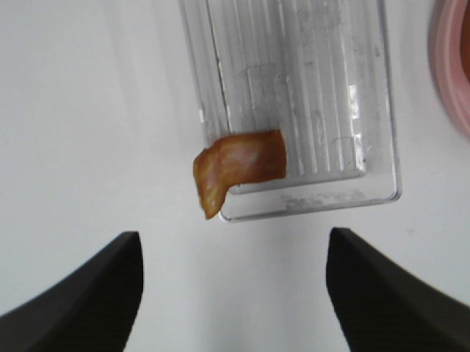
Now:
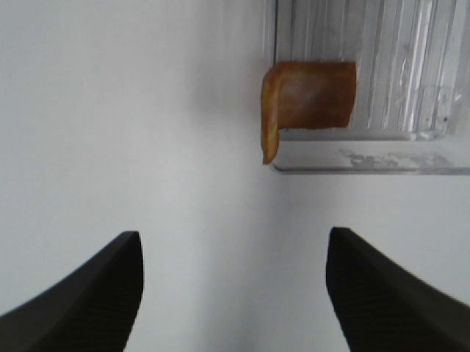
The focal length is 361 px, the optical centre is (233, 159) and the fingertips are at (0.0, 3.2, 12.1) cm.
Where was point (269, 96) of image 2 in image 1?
[201, 171]
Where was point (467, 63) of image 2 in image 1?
[369, 116]
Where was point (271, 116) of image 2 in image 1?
[206, 185]
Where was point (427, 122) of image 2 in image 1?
[349, 165]
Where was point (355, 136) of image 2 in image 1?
[293, 183]
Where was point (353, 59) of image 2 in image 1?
[278, 127]
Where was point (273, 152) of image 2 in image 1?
[215, 209]
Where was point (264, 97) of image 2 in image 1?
[195, 174]
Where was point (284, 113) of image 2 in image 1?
[232, 174]
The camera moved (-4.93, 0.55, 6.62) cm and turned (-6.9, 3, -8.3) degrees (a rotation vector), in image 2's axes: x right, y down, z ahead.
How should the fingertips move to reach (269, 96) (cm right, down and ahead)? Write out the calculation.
Match in image 1: (201, 171)
Lens distortion: small
Without the rotation = (201, 171) rotated by (6.9, -3, 8.3) degrees = (183, 121)
Shift in x = 183 - 269 = -86 px
Pixels from centre = 183 - 233 = -50 px
Depth = (focal length × move right - pixels from centre × move ahead) / shift = (361 × (-4.93) - (-50) × 6.62) / (-86) = (-1779.73 - (-331)) / (-86) = -1448.73 / (-86) = 16.8 cm
Right of the camera = (x - centre x) × depth / focal length = (269 - 233) × 16.8 / 361 = 1.7 cm
Down from the camera = (y - centre y) × depth / focal length = (96 - 159) × 16.8 / 361 = -2.9 cm
Offset = (right, down, depth) - fingertips = (1.7, -2.9, 16.8) - (0.0, 3.2, 12.1) = (1.7, -6.1, 4.7) cm
Between the fingers? no
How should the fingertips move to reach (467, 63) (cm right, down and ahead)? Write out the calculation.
Match in image 1: (369, 116)
Lens distortion: small
Without the rotation = (369, 116) rotated by (6.9, -3, 8.3) degrees = (358, 91)
Shift in x = 358 - 467 = -109 px
Pixels from centre = 358 - 233 = 125 px
Depth = (focal length × move right - pixels from centre × move ahead) / shift = (361 × (-4.93) - 125 × 6.62) / (-109) = (-1779.73 - 827.5) / (-109) = -2607.23 / (-109) = 23.9 cm
Right of the camera ≈ 15.3 cm
Down from the camera ≈ -6.3 cm
Offset = (right, down, depth) - fingertips = (15.3, -6.3, 23.9) - (0.0, 3.2, 12.1) = (15.3, -9.5, 11.8) cm
Between the fingers? no
